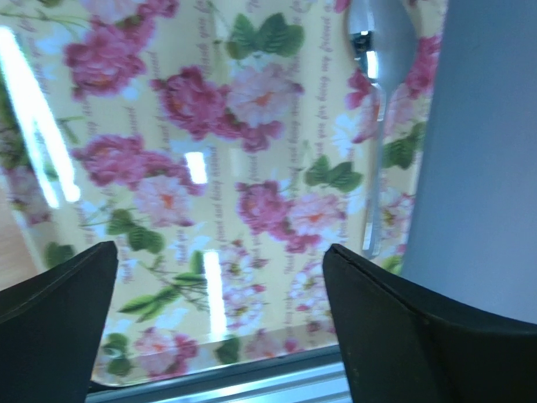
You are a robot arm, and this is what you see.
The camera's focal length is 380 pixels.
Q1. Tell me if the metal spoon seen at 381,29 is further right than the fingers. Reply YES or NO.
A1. YES

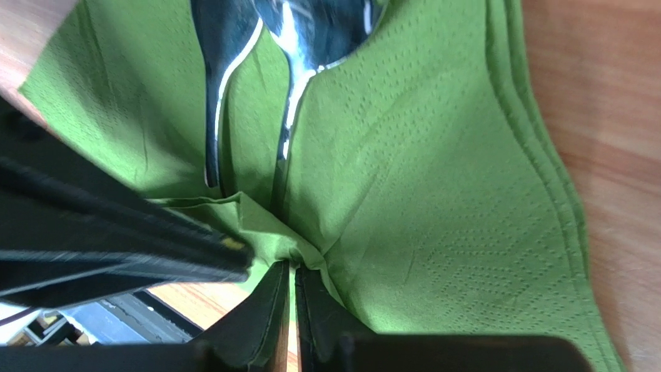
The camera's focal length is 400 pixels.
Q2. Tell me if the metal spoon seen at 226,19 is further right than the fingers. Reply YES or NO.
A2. NO

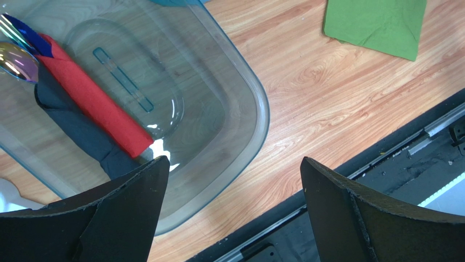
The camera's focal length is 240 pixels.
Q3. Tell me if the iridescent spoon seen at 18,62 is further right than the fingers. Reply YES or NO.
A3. NO

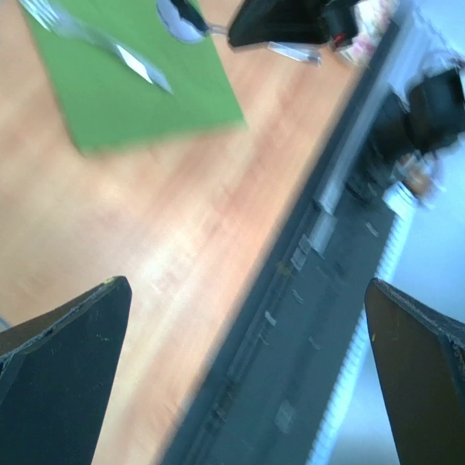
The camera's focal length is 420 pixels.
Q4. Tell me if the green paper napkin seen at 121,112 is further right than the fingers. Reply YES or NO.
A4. NO

